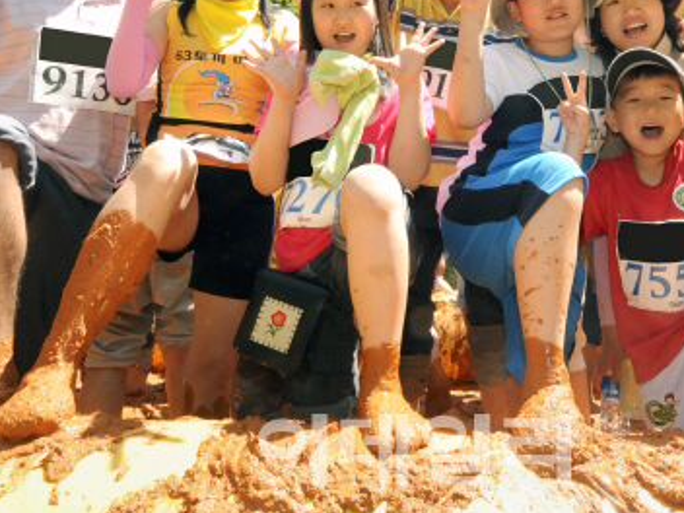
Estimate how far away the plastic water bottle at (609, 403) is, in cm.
327.0
